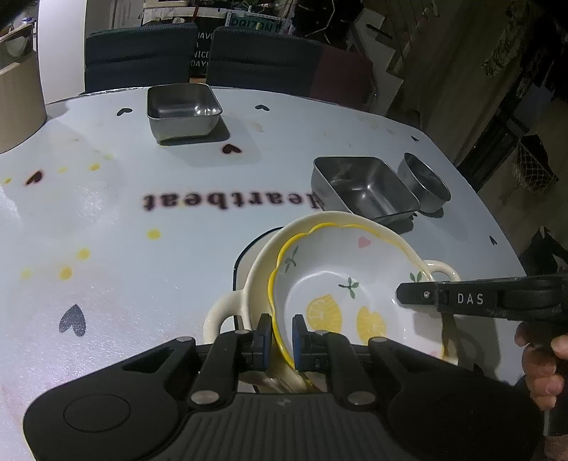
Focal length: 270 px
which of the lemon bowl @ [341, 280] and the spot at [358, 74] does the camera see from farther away The spot at [358, 74], it's more distant.
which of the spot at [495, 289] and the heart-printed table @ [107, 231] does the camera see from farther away The heart-printed table @ [107, 231], it's more distant.
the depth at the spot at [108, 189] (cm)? Depth: 25 centimetres.
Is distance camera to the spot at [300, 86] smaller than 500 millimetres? No.
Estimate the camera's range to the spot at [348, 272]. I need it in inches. Depth: 9 inches.
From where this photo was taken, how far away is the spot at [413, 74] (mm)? 1979 millimetres from the camera.
